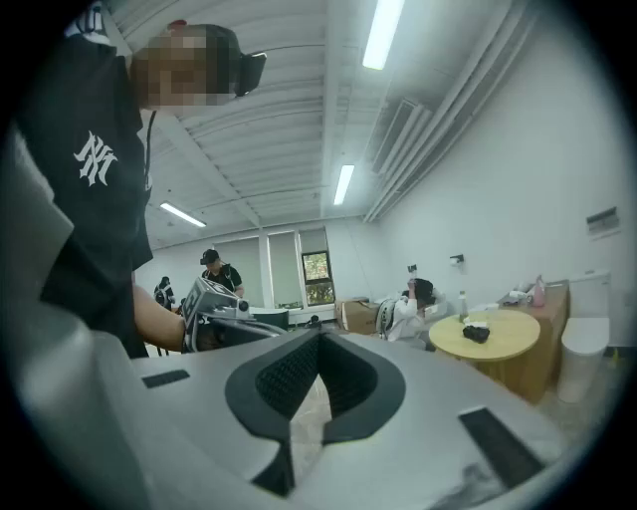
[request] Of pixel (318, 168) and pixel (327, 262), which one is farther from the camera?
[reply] pixel (327, 262)
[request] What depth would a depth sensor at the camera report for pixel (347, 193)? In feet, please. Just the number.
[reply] 9.9
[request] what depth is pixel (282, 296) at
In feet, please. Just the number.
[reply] 12.3
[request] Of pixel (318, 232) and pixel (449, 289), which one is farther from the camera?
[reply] pixel (318, 232)
